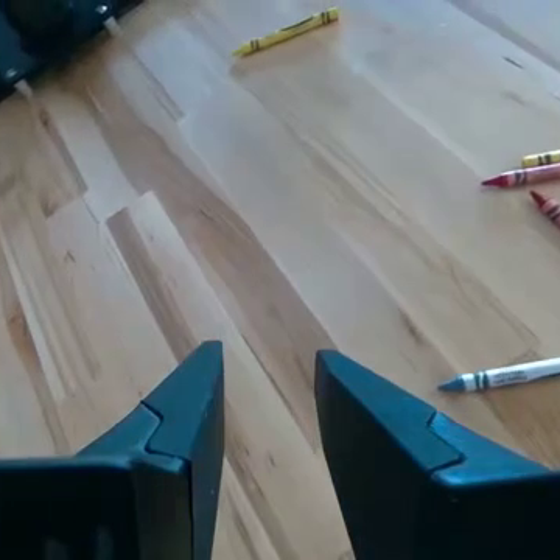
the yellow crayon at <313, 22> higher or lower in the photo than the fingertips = higher
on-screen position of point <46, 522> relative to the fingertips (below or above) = below
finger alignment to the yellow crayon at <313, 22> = right 53mm, then up 109mm
